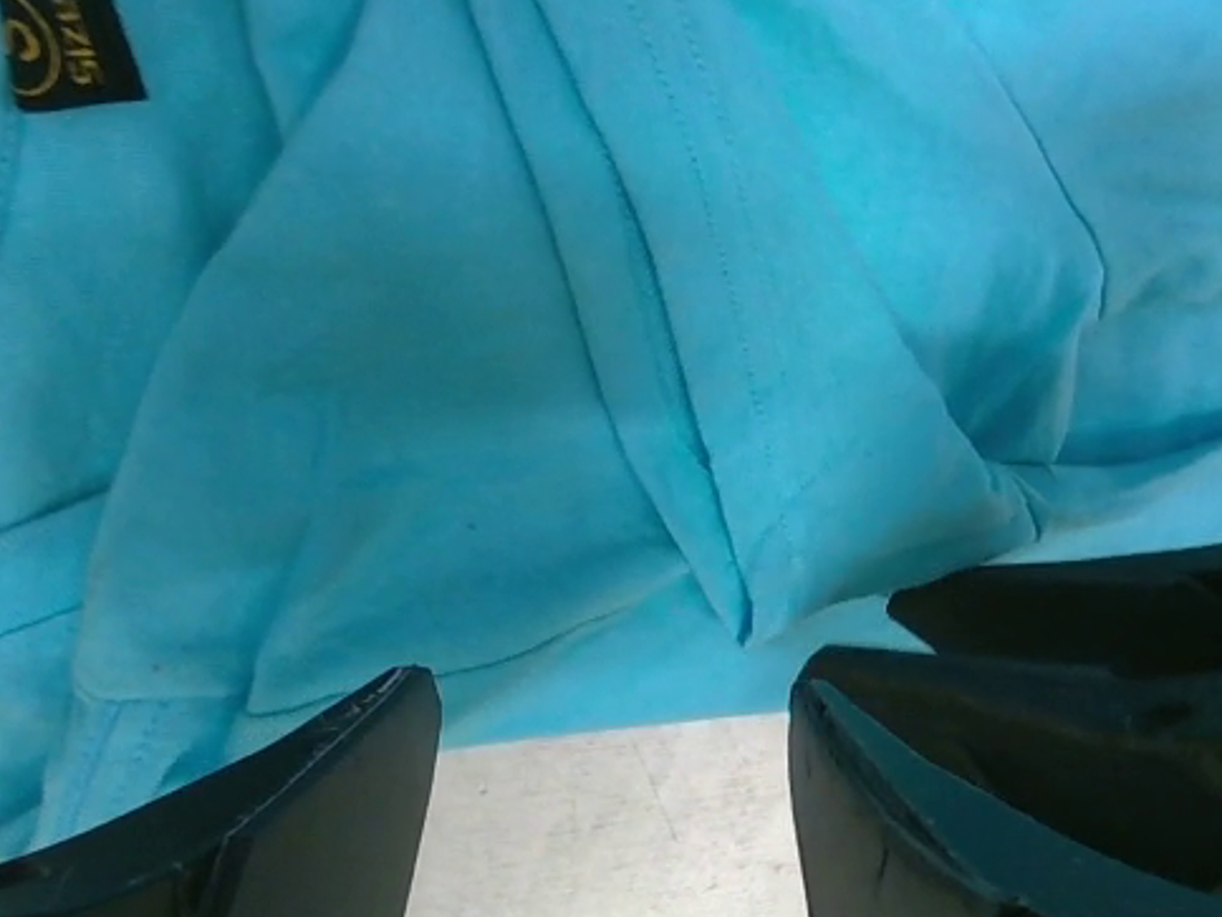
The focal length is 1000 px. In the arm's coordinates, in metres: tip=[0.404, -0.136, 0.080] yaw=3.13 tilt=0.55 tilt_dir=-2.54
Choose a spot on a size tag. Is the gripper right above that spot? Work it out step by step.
Size tag: at (66, 44)
Spot straight below the gripper: (493, 536)
Offset right in the picture: about -0.049 m
Offset up in the picture: about 0.085 m
Picture right, in the arm's axes = (cos(yaw), sin(yaw)) = (cos(3.13), sin(3.13)) = (-1.000, 0.012)
Picture up, in the arm's axes = (-sin(yaw), cos(yaw)) = (-0.012, -1.000)
Move = offset right * picture right + offset up * picture up = -0.049 * (-1.000, 0.012) + 0.085 * (-0.012, -1.000) = (0.048, -0.086) m
Target = tip + move = (0.404, -0.136) + (0.048, -0.086) = (0.452, -0.222) m
Length of the move = sqrt(0.048^2 + (-0.086)^2) = 0.098 m
Lined up (within 0.02 m)? 0.098 >= 0.02, so no
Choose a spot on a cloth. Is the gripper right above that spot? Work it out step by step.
Cloth: at (541, 334)
Spot straight below the gripper: (493, 536)
Offset right in the picture: about 0.013 m
Offset up in the picture: about 0.037 m
Picture right, in the arm's axes = (cos(yaw), sin(yaw)) = (cos(3.13), sin(3.13)) = (-1.000, 0.012)
Picture up, in the arm's axes = (-sin(yaw), cos(yaw)) = (-0.012, -1.000)
Move = offset right * picture right + offset up * picture up = 0.013 * (-1.000, 0.012) + 0.037 * (-0.012, -1.000) = (-0.013, -0.037) m
Target = tip + move = (0.404, -0.136) + (-0.013, -0.037) = (0.391, -0.173) m
Length of the move = sqrt((-0.013)^2 + (-0.037)^2) = 0.039 m
Lined up (within 0.02 m)? 0.039 >= 0.02, so no
